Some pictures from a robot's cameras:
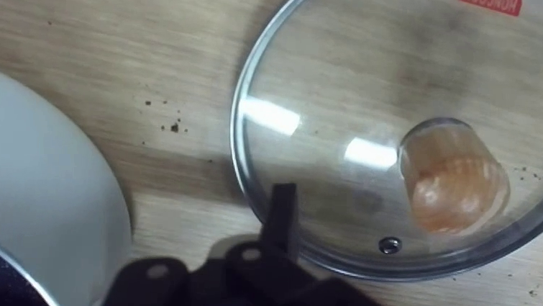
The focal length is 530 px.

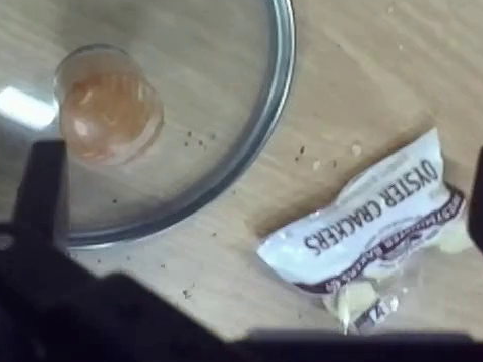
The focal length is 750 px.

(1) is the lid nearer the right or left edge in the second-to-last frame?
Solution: right
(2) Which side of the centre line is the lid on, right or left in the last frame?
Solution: left
